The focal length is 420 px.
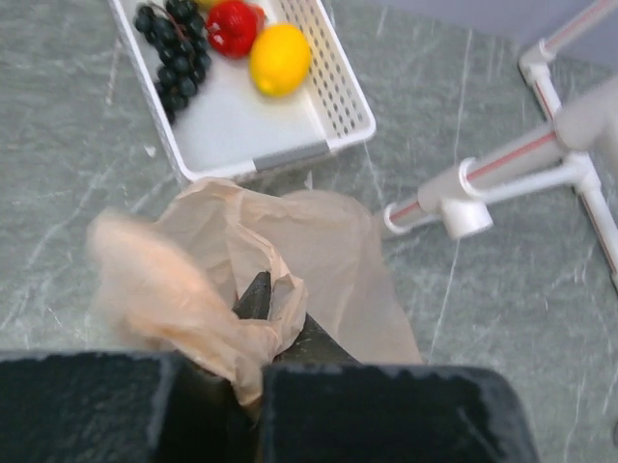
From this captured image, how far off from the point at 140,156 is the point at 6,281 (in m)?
0.169

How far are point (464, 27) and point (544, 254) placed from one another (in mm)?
364

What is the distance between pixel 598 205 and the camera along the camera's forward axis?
62.0 cm

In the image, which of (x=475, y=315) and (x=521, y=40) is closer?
(x=475, y=315)

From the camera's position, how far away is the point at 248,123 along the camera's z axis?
1.556ft

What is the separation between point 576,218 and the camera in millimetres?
634

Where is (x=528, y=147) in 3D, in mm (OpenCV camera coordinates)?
(146, -56, 282)

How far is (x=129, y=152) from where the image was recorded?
0.423 m

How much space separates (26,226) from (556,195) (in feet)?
2.240

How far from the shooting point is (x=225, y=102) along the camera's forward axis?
47.0cm

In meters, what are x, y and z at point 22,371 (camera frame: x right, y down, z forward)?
(-0.023, 0.011, 0.032)

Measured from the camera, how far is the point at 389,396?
0.107 ft

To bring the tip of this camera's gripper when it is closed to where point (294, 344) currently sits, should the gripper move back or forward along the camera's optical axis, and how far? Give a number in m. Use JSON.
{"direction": "back", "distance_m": 0.063}

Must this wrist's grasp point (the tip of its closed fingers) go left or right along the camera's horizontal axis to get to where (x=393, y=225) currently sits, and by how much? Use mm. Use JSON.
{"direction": "right", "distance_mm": 102}

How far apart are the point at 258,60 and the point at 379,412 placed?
0.468m

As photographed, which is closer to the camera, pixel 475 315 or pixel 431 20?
pixel 475 315

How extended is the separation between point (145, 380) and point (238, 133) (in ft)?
1.496

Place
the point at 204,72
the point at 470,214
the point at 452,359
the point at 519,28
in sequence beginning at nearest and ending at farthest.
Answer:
the point at 470,214 < the point at 204,72 < the point at 452,359 < the point at 519,28

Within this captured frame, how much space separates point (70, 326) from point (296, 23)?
0.407 meters

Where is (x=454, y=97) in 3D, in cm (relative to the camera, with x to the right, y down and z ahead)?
(20.9, -19.2, 60.7)

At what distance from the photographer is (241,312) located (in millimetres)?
105

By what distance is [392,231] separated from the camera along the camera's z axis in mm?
459

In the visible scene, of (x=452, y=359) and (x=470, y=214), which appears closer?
(x=470, y=214)

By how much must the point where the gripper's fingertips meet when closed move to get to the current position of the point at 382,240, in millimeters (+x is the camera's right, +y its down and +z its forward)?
(100, -7, 357)

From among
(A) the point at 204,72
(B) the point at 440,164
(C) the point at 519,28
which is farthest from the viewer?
(C) the point at 519,28

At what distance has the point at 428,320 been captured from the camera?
499 millimetres

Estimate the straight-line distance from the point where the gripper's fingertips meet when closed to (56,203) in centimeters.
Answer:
33.3
